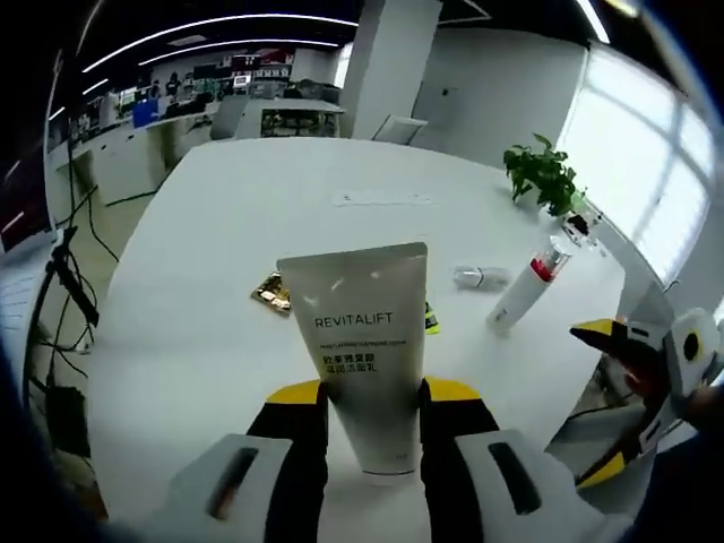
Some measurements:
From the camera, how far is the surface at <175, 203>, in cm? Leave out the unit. 39.8
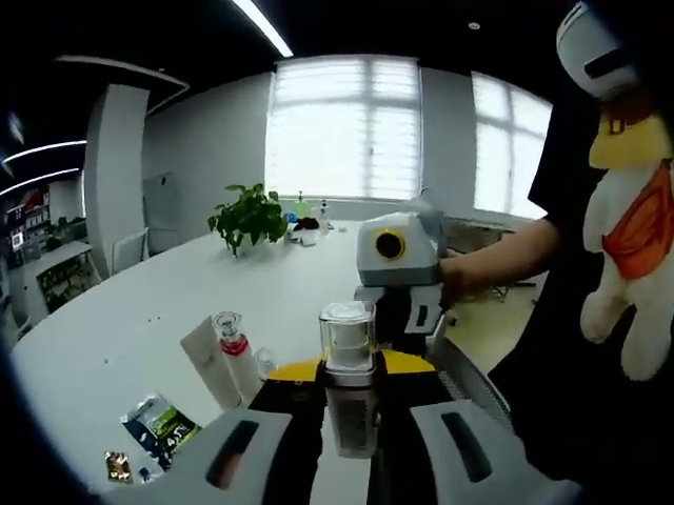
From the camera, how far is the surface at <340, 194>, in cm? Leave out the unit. 243.1
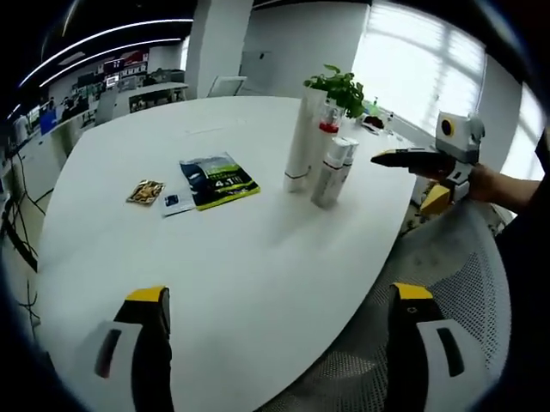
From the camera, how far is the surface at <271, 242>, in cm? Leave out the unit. 24.9
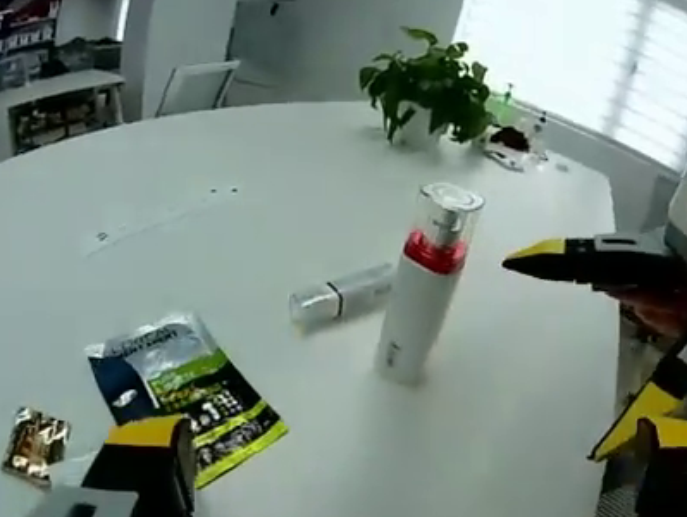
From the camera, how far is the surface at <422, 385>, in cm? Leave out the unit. 29.9
